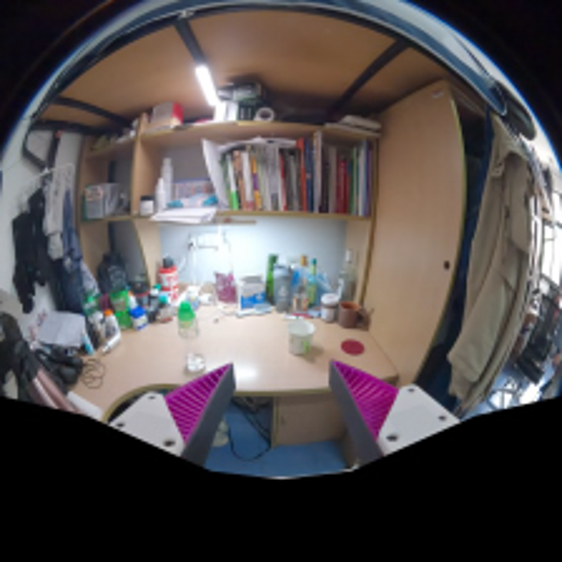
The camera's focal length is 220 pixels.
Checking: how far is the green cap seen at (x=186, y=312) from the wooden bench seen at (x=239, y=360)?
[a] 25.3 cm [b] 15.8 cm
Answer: [a]
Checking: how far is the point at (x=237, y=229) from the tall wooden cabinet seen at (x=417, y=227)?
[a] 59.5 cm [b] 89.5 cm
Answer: [b]
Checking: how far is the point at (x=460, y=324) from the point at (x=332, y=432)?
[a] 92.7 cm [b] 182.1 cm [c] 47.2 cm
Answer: [a]
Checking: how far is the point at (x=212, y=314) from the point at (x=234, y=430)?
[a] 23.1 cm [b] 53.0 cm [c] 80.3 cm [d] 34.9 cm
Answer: [c]
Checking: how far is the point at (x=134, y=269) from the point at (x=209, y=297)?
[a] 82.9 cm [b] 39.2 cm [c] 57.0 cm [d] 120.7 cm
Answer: [c]
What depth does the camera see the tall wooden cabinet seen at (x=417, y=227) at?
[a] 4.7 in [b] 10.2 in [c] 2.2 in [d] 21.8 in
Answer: [d]
